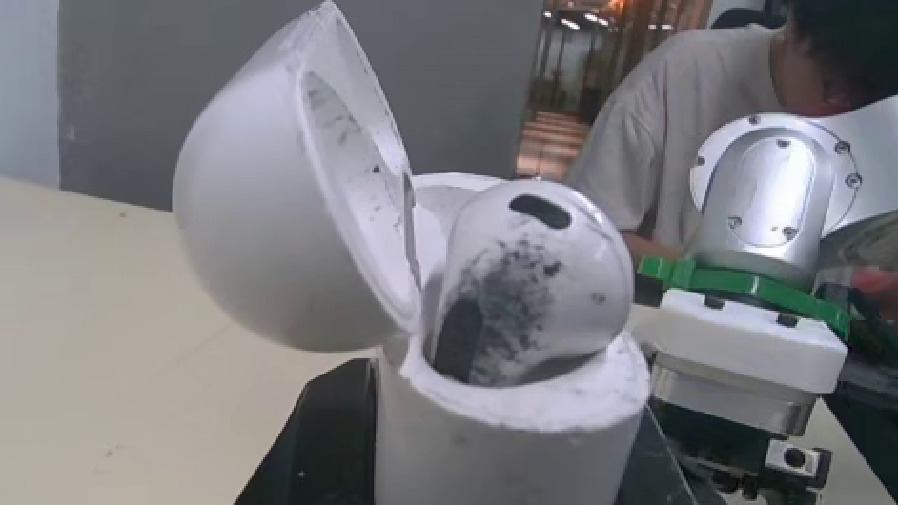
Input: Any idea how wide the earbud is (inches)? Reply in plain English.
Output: The width across the earbud works out to 0.6 inches.
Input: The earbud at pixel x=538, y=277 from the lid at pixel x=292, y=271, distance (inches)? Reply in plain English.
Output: The segment joining the earbud at pixel x=538, y=277 and the lid at pixel x=292, y=271 has a length of 0.7 inches.
